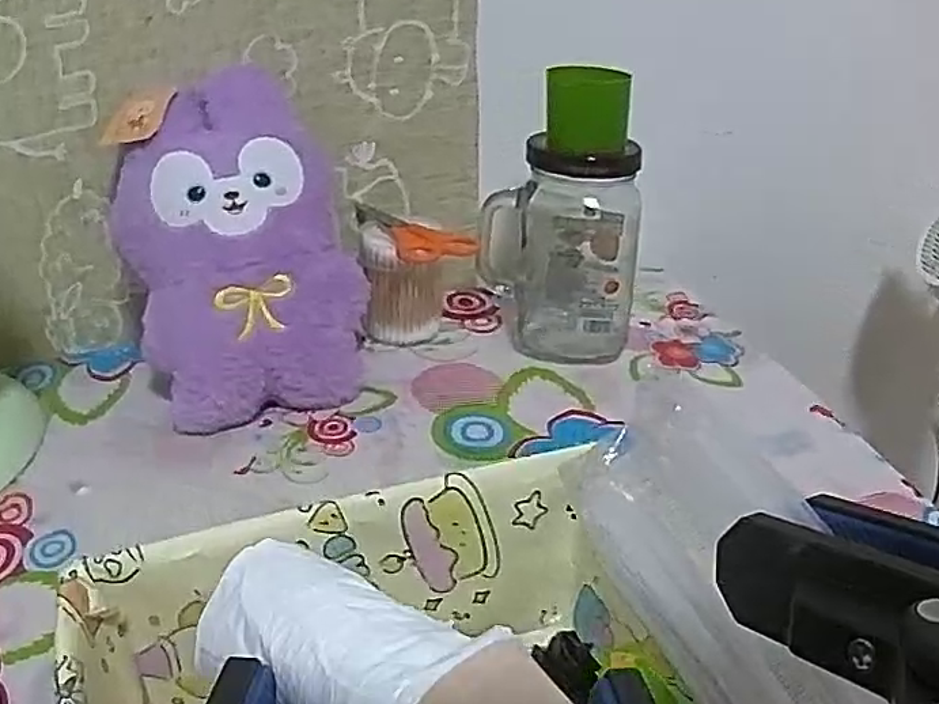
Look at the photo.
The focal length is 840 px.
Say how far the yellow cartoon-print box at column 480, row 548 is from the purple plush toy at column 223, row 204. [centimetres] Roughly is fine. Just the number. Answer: 27
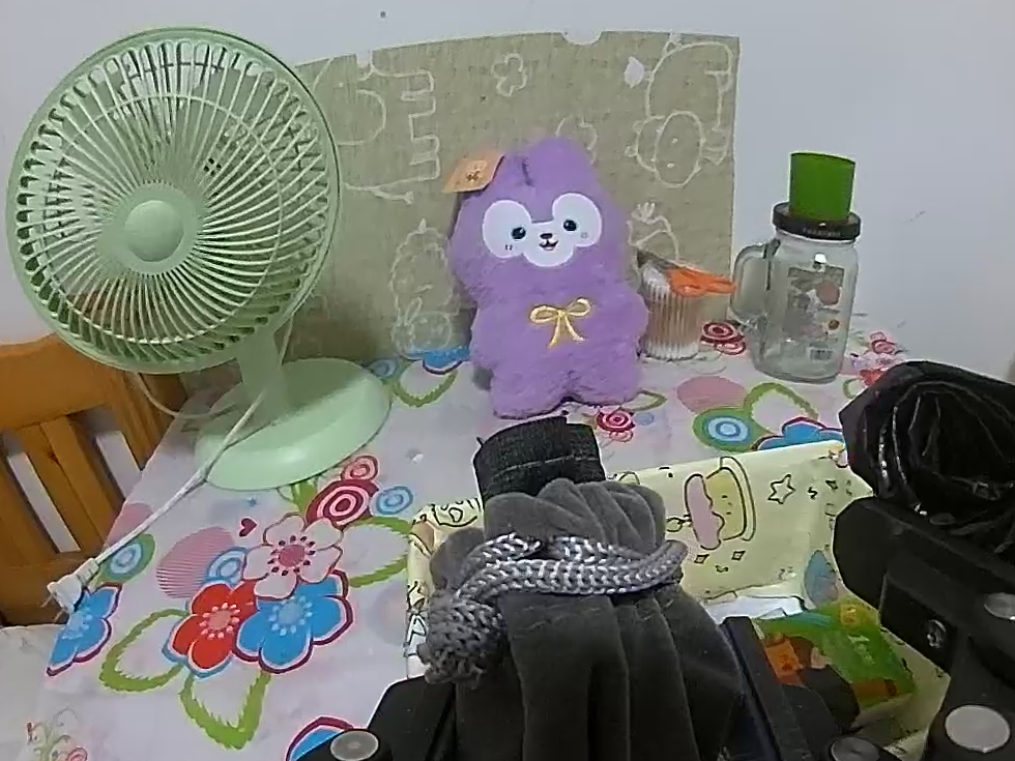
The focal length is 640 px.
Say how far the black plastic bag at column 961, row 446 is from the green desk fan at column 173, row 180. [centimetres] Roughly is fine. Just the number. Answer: 36
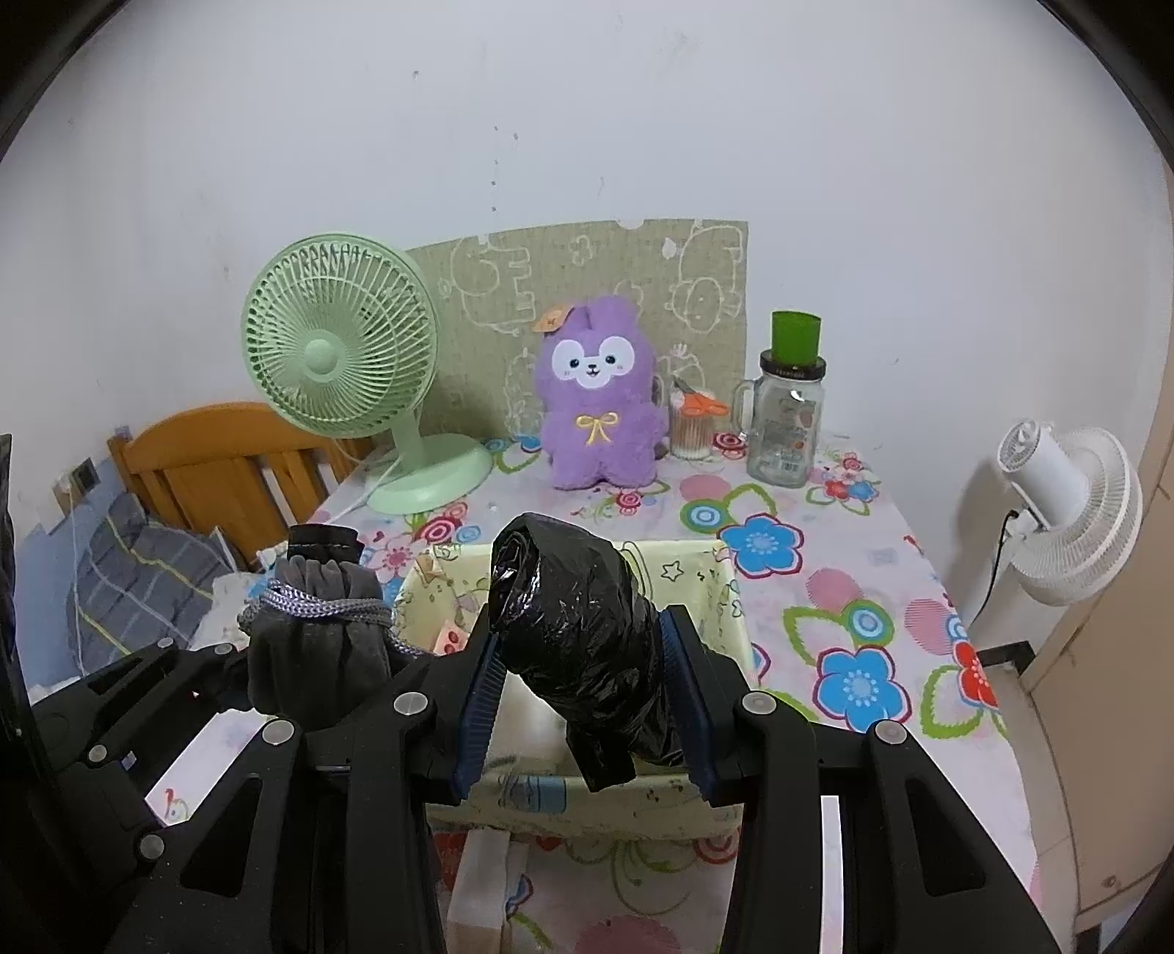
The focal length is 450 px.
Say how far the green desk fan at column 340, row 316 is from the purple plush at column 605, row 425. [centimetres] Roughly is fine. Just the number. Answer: 29
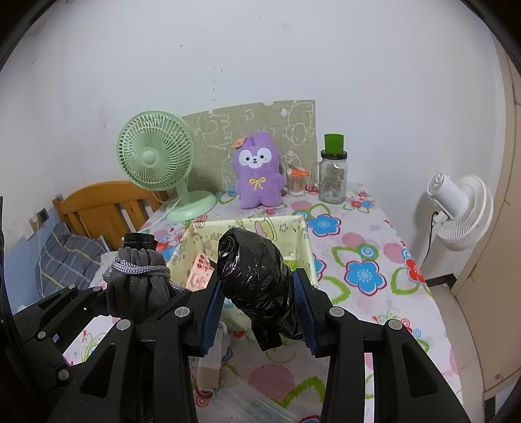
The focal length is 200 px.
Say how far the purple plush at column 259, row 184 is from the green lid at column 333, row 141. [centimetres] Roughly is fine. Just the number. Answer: 23
